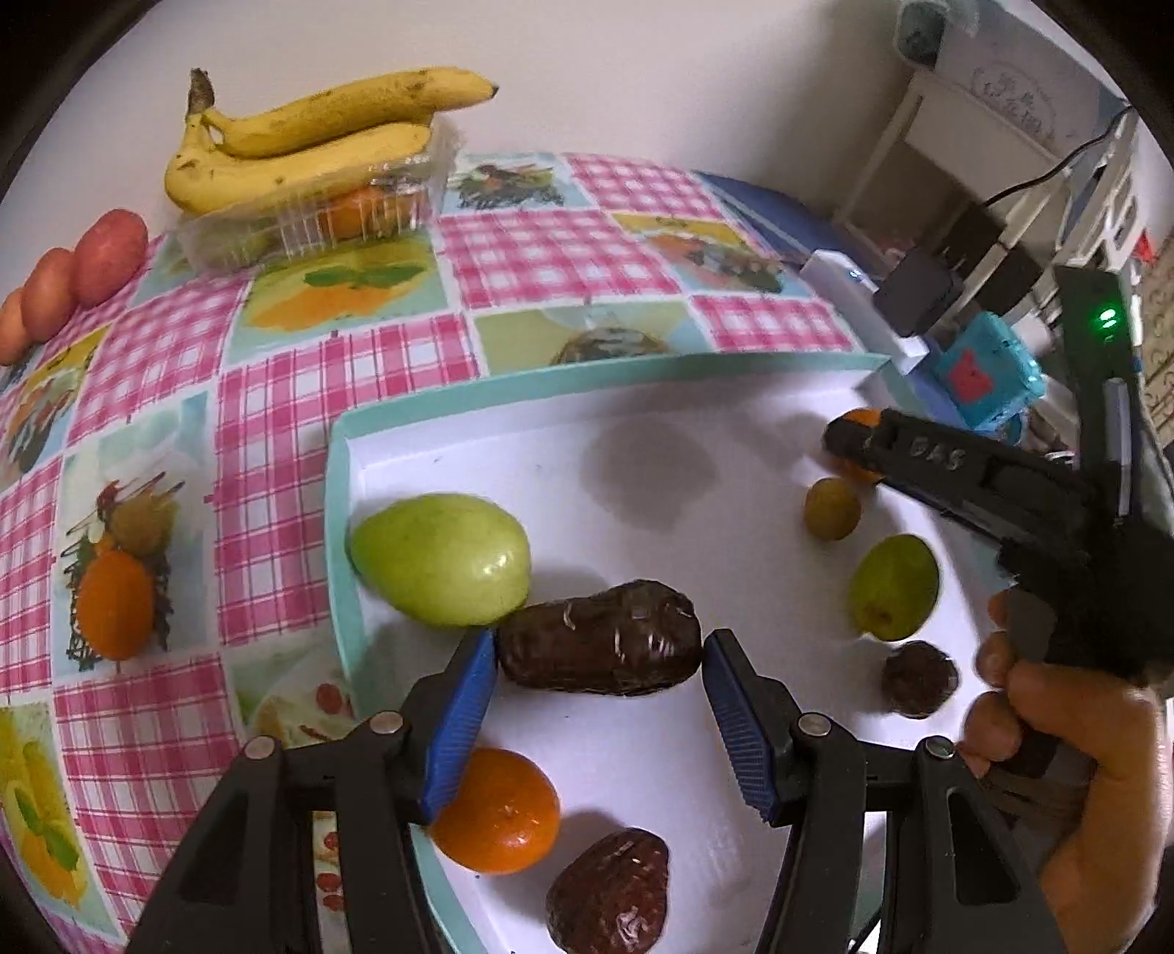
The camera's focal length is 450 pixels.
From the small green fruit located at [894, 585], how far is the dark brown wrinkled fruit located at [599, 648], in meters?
Roughly 0.122 m in a straight line.

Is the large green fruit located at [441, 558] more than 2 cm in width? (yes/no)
Yes

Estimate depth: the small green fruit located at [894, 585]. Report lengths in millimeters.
The depth is 146 mm.

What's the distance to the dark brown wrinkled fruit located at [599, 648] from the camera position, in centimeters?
It's roughly 10.6 cm from the lens.

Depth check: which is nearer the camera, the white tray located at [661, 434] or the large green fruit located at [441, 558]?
The large green fruit is the nearer one.

